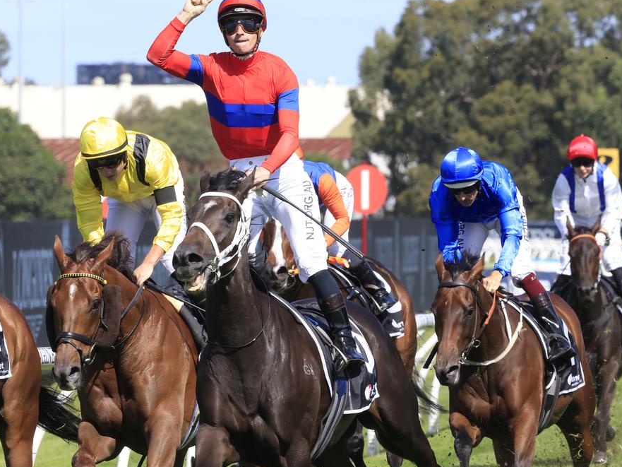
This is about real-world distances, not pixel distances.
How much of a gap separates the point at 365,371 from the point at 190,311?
1628mm

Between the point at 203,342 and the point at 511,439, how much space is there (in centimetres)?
196

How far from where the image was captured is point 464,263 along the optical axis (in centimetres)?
1283

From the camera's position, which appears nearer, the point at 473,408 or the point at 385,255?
the point at 473,408

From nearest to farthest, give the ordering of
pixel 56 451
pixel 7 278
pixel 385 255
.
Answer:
pixel 56 451
pixel 7 278
pixel 385 255

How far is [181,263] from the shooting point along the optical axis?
9.37 m

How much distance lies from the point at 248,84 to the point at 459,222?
131 inches

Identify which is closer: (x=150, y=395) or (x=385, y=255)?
(x=150, y=395)

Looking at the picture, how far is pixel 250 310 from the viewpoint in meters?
10.2

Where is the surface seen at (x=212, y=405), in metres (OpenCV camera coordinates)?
(-0.40, 0.70, 10.12)

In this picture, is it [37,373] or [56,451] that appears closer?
[37,373]

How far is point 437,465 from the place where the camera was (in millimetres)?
12394

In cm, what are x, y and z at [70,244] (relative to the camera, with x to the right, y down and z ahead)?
(-276, 12, 2859)

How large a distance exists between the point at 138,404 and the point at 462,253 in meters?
2.17

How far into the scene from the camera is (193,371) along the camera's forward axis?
1237 centimetres

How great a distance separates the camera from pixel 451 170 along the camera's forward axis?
1367cm

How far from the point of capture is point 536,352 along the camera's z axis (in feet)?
45.8

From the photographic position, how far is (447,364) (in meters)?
12.3

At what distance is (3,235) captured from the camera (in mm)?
25733

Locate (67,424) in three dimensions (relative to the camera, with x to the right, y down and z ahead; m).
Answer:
(-1.36, 1.07, 13.93)

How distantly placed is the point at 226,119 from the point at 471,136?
67913 millimetres

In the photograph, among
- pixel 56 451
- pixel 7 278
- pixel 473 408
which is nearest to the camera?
pixel 473 408

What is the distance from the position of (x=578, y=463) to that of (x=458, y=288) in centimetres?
265
